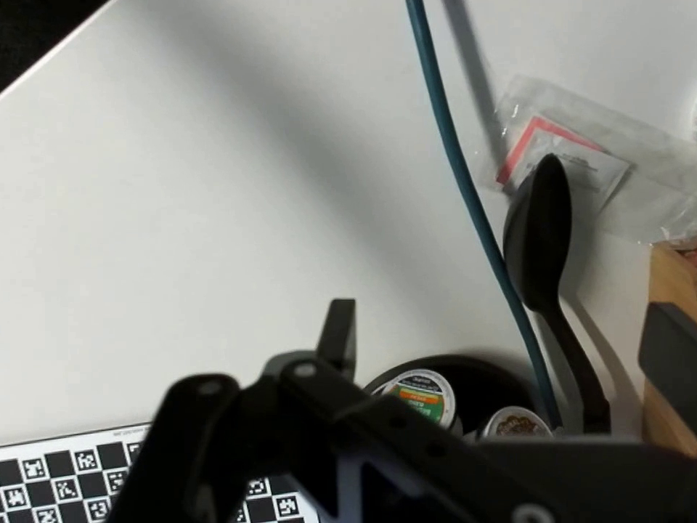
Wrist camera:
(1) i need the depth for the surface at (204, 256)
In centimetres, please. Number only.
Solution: 35.0
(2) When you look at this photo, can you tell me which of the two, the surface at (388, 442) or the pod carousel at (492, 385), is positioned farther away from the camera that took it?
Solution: pod carousel at (492, 385)
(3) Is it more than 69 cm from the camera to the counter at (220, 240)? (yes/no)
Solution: no
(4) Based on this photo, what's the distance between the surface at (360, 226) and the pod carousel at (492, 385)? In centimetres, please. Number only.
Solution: 14.5
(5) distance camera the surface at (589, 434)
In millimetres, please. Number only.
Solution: 353
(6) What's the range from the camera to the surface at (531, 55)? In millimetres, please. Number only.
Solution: 281
